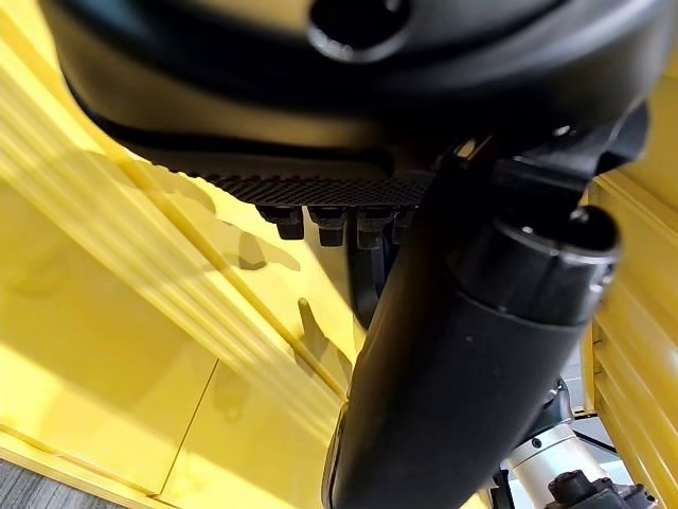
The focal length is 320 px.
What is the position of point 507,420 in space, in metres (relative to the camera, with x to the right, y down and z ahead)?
(0.034, 0.033, 0.071)

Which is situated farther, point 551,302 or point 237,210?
point 237,210

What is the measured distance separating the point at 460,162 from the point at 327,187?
0.097ft

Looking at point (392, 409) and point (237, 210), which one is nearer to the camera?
point (392, 409)

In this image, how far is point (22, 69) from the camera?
0.117 m

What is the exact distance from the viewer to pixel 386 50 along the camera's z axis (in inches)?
1.88

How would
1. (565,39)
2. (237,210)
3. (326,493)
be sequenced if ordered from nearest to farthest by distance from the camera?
(565,39) < (326,493) < (237,210)

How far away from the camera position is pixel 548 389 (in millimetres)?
70

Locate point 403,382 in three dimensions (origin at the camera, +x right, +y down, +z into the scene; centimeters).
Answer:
(1.1, 2.6, 7.4)

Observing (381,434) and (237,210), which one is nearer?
(381,434)

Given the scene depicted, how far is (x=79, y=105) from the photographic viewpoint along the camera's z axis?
0.204 feet

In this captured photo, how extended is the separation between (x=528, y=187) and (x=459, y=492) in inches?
3.01

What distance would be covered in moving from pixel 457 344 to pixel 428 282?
0.014 metres

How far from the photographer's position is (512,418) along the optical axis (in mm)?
71

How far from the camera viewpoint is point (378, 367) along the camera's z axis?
0.259 ft

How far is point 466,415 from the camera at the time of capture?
0.073 m

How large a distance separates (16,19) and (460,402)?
0.193 meters

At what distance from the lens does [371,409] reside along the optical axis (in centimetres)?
8.4

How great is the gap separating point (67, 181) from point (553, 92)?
0.170 m

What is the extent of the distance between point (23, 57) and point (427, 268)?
0.167m

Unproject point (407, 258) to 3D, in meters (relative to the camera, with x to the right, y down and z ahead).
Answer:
(0.012, -0.002, 0.070)

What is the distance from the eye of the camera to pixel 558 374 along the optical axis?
67mm

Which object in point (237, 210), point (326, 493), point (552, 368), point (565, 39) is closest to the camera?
point (565, 39)
